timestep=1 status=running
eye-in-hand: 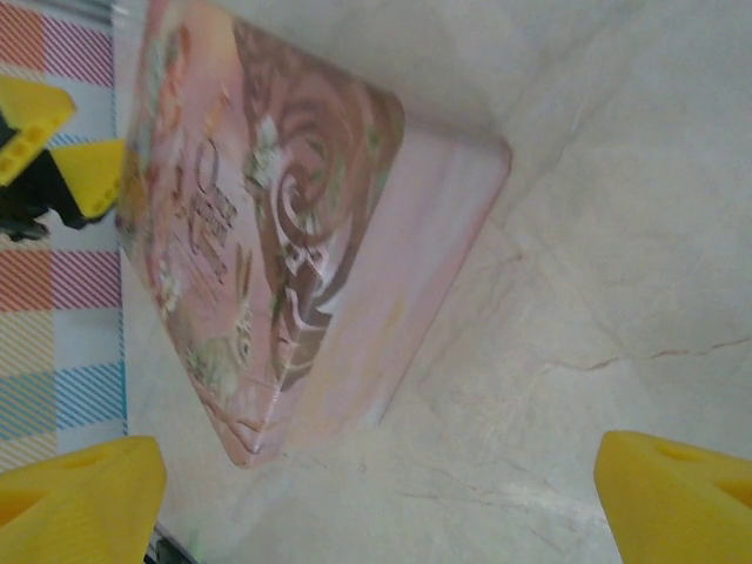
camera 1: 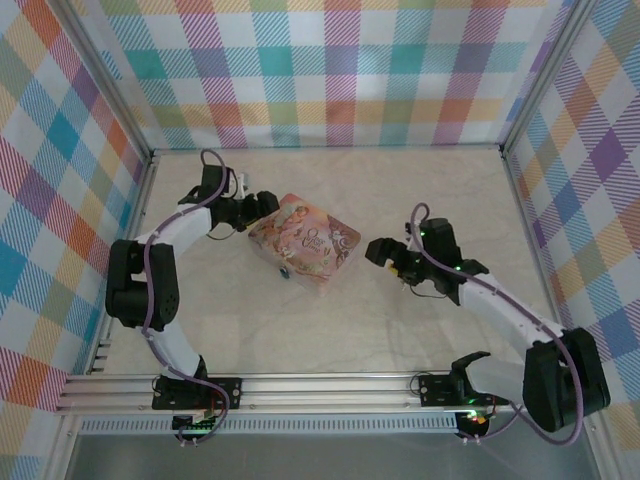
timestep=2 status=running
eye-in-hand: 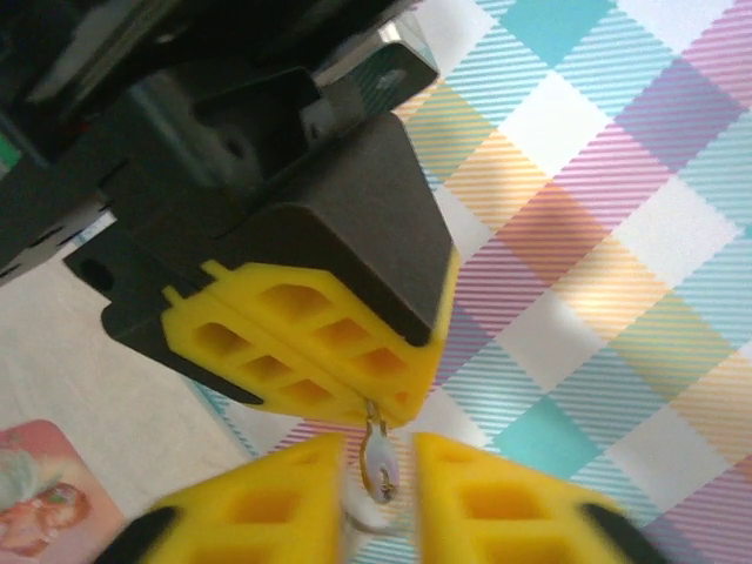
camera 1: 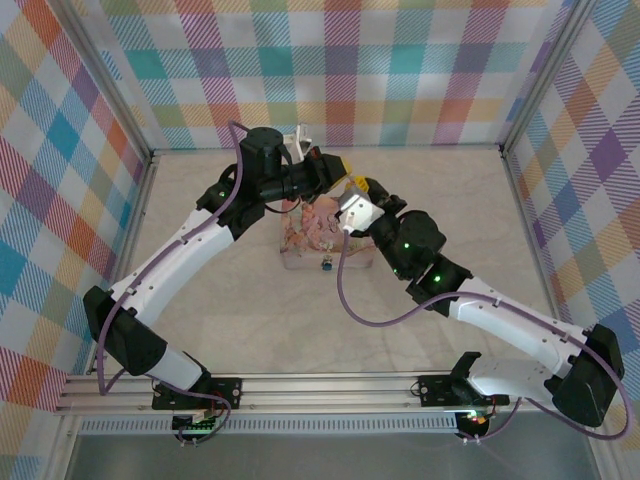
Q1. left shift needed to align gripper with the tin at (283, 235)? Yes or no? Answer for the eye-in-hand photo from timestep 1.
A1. Yes

